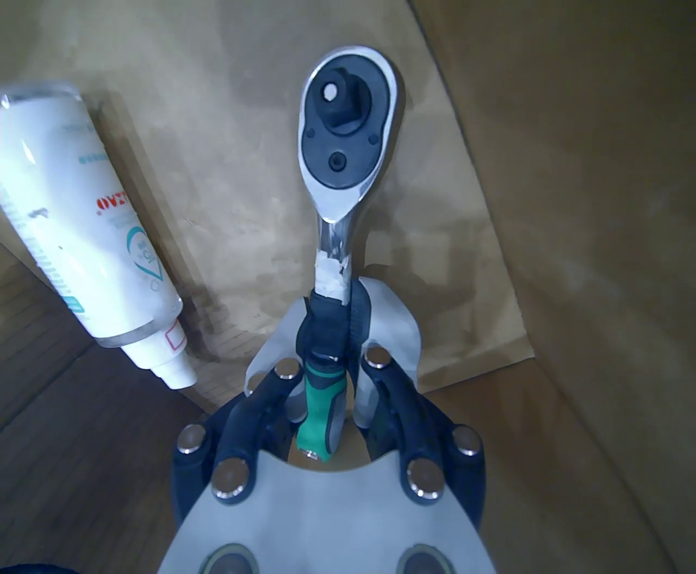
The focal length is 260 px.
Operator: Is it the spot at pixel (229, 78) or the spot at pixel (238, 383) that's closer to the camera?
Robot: The spot at pixel (229, 78)
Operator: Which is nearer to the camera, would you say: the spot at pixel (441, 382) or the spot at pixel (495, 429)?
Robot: The spot at pixel (495, 429)
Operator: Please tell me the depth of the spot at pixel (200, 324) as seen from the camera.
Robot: 0.153 meters
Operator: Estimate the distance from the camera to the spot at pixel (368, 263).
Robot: 0.132 meters
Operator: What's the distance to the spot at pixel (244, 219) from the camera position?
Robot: 0.122 meters
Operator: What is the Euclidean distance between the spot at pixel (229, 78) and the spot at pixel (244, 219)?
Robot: 0.056 meters
